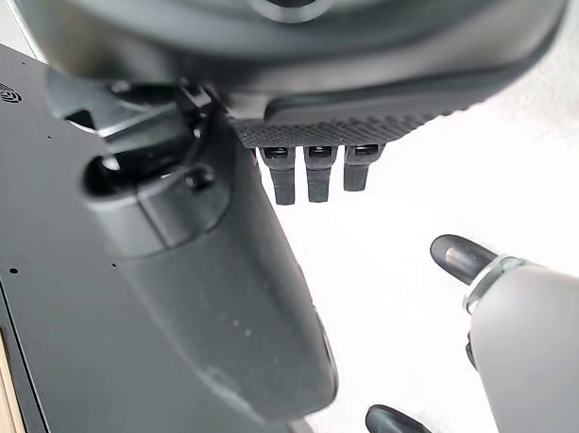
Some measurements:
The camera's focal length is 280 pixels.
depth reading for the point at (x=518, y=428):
5.9 inches
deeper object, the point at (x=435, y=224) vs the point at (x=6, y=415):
the point at (x=435, y=224)
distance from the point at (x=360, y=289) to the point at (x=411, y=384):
7.3 inches
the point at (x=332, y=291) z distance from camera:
23.0 inches
